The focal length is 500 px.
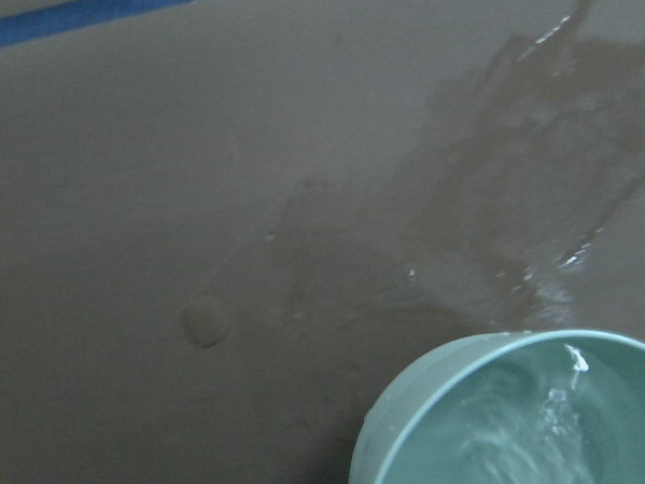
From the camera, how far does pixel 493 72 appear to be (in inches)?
7.90

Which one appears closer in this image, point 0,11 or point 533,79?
point 0,11

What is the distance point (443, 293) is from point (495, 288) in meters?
0.023

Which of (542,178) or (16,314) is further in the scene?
(542,178)

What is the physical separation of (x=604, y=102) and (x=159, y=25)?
0.179 m

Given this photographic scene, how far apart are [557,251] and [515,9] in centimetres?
9.9

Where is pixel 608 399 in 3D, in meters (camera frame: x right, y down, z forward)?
(0.107, 0.059, 0.186)

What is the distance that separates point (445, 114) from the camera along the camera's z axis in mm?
199

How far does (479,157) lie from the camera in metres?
0.203

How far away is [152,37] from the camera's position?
183mm

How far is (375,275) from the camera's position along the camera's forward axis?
0.657 feet

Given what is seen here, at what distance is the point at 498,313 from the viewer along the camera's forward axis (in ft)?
0.685

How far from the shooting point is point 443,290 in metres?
0.205

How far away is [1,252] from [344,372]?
0.136 m

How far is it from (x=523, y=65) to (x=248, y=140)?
11.4 centimetres

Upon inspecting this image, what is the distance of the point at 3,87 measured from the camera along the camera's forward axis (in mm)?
177

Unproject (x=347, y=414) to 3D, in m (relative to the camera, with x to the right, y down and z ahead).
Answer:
(0.010, 0.070, 0.203)

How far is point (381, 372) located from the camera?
203 mm

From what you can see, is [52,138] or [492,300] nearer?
[52,138]

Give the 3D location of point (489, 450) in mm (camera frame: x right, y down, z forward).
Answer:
(64, 80, 192)

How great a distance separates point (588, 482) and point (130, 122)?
221 mm
